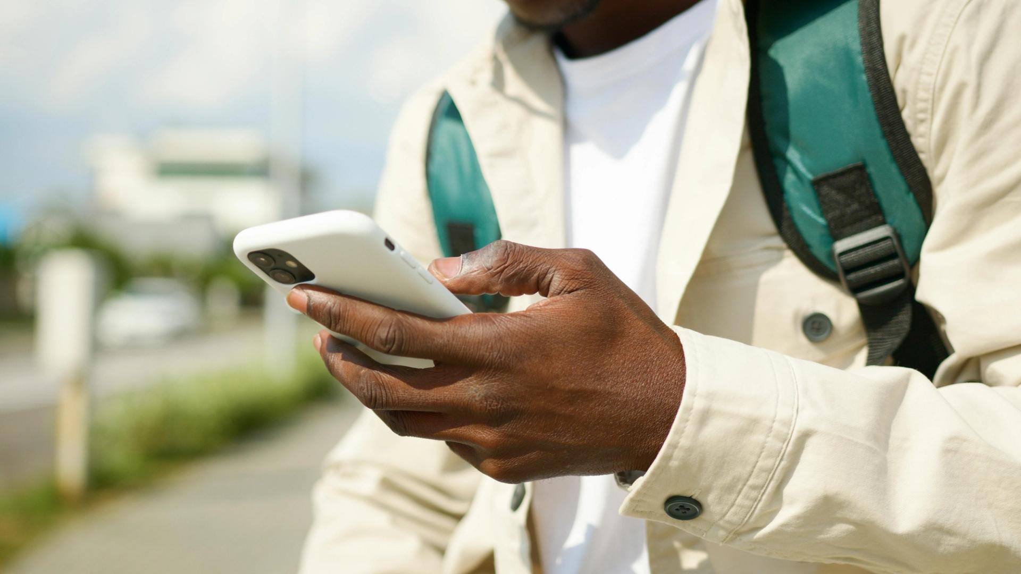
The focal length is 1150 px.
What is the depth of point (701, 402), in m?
0.559
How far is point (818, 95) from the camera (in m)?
0.666
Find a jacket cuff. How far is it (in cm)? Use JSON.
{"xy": [720, 437], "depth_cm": 56.2}
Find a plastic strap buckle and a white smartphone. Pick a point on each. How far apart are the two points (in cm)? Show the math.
Plastic strap buckle: at (872, 264), depth: about 64.2 cm
White smartphone: at (344, 261), depth: about 55.1 cm
Gap in the image plane: about 28.3 cm
Depth gap = 64.2 - 55.1 = 9.1 cm
Total distance = sqrt(gap in the image plane^2 + depth gap^2) = sqrt(28.3^2 + 9.1^2) = 29.7 cm
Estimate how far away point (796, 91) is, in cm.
67.8
